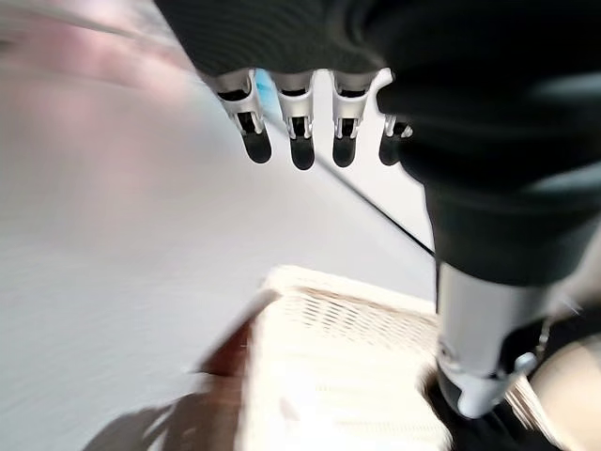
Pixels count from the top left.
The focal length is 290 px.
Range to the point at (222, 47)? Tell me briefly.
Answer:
Roughly 0.072 meters from the viewpoint.
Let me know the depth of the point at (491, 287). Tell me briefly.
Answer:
Close to 0.072 meters.
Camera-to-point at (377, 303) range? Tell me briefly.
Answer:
About 0.318 meters.
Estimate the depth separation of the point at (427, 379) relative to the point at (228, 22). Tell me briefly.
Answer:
About 0.157 meters.
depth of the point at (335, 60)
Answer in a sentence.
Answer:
The camera is 0.070 meters from the point at (335, 60).
